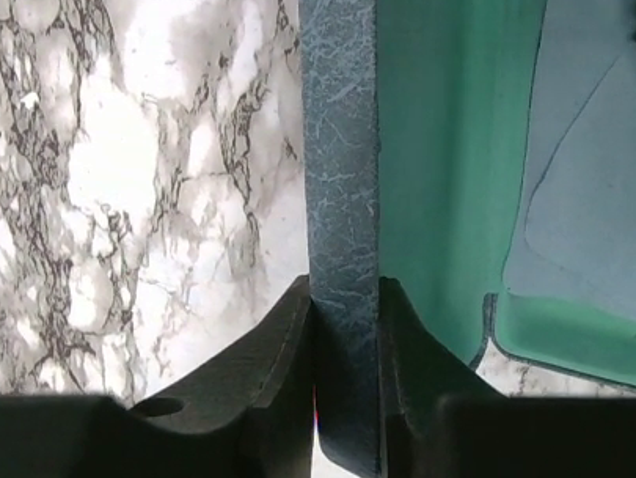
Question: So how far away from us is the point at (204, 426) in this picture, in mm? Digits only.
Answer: 65

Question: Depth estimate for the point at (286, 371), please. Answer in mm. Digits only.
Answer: 89

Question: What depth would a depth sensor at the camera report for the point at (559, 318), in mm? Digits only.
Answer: 175

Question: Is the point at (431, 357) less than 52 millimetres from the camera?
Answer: no

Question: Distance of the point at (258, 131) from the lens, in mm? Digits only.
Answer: 207

